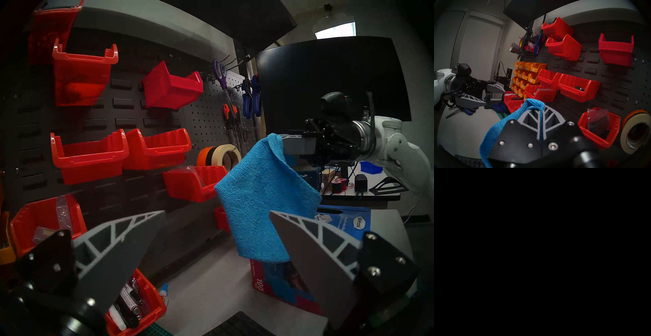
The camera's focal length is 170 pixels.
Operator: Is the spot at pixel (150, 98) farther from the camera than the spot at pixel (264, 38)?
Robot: no
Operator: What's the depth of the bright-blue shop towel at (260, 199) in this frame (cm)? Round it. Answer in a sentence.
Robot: The photo places the bright-blue shop towel at (260, 199) at a depth of 21 centimetres.
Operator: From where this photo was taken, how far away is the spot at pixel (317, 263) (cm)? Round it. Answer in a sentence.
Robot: From where the picture was taken, the spot at pixel (317, 263) is about 6 centimetres away.
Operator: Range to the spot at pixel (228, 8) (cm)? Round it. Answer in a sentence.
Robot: The camera sees the spot at pixel (228, 8) at a depth of 53 centimetres.
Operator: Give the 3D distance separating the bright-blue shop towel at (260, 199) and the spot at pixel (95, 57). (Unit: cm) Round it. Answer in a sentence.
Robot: The real-world distance between the bright-blue shop towel at (260, 199) and the spot at pixel (95, 57) is approximately 32 centimetres.
